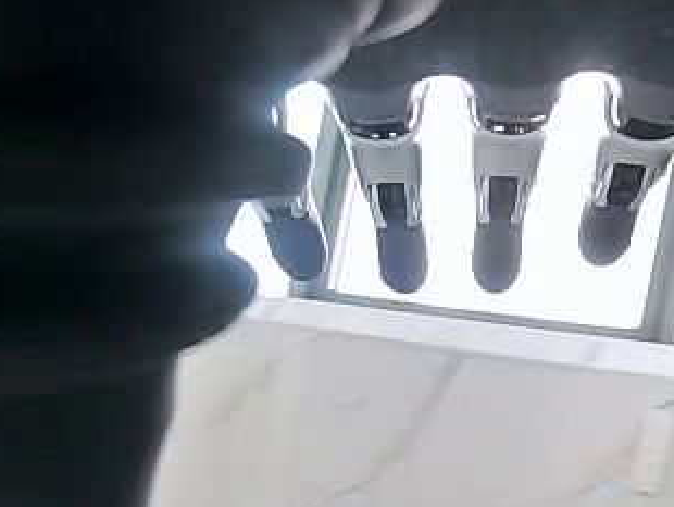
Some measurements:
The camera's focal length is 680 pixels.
Report the depth value at the surface at (272, 223). I need it in inches. 6.7in.
From the camera, how far is the surface at (355, 55)? I need it in inches. 3.6in.
Guess how far the surface at (664, 85) is from the lens. I need it in inches. 3.5in.
Need depth of the surface at (518, 168) from the camera. I need it in inches. 5.8in.
